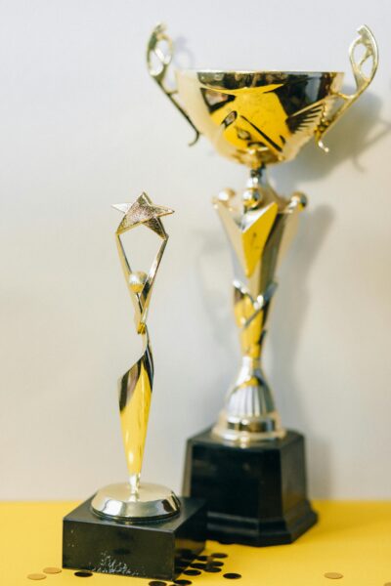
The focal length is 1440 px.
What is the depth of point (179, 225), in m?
0.94
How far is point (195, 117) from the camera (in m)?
0.88
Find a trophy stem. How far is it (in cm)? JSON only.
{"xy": [254, 299], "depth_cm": 90.0}
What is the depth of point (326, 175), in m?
0.94
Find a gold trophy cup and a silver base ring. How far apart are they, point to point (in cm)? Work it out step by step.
Gold trophy cup: pixel (256, 252), depth ≈ 89.0 cm
Silver base ring: pixel (134, 503), depth ≈ 80.4 cm
Gap across the image ≈ 16.0 cm
Depth gap = 89.0 − 80.4 = 8.6 cm
Distance = √(gap across the image² + depth gap²) = √(16.0² + 8.6²) = 18.2 cm
